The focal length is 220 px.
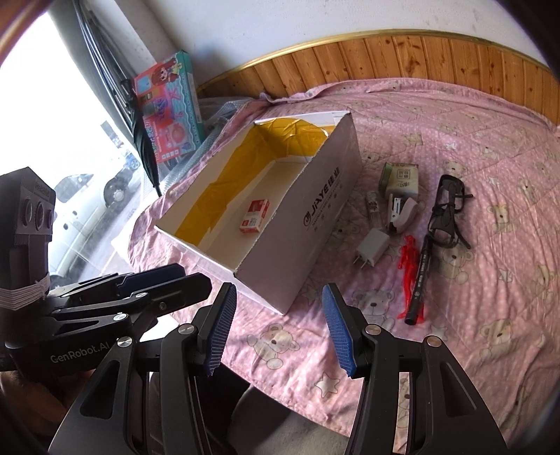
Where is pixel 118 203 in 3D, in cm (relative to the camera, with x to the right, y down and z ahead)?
(-325.7, -58.9, 353.2)

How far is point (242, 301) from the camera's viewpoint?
30.8 cm

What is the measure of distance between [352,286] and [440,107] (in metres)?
0.568

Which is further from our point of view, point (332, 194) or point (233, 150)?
point (233, 150)

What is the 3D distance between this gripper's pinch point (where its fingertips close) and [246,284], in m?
0.075

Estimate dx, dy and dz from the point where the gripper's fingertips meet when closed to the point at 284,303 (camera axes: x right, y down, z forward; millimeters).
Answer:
(7, 52, 127)

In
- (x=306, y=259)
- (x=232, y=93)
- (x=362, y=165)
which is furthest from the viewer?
(x=232, y=93)

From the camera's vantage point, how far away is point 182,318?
334 mm

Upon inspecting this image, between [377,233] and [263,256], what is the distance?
0.159m

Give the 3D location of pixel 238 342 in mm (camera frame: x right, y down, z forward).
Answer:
(-53, 150, 262)

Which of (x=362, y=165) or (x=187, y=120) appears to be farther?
(x=187, y=120)

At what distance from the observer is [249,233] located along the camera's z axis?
1.280 ft

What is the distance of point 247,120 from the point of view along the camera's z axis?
0.748 metres

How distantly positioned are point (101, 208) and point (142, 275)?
4.745m

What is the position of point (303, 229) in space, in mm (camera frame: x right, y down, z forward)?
(31, -3, 252)

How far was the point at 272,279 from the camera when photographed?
0.742 ft

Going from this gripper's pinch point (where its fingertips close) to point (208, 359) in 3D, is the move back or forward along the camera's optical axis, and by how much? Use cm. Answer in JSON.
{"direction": "back", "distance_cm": 6.1}

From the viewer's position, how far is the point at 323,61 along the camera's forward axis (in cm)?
55.4

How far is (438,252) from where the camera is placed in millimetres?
225

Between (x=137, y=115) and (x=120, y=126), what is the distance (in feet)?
0.990

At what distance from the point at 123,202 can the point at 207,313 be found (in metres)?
4.717

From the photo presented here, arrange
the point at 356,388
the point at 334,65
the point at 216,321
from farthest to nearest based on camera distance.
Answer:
the point at 334,65, the point at 356,388, the point at 216,321

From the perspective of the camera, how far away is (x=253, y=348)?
0.817 ft

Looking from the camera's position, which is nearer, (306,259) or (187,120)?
(306,259)

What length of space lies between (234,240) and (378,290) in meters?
0.266

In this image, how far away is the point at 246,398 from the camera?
34.5 centimetres

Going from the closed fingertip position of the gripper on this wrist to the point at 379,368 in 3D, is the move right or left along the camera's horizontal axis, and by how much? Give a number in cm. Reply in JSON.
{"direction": "right", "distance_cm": 3.3}
